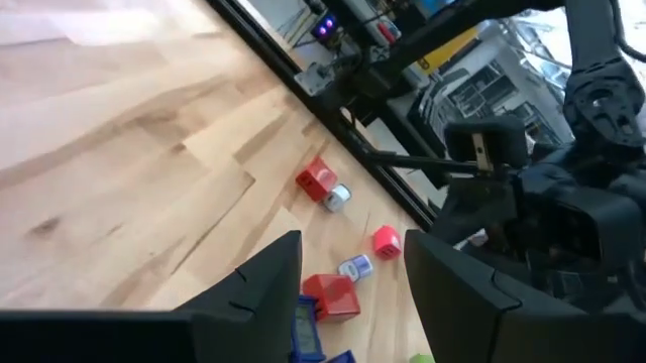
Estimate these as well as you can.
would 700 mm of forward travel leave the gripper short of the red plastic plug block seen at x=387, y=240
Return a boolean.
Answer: false
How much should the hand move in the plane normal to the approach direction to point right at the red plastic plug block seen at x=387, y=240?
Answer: right by 83 mm and down by 199 mm
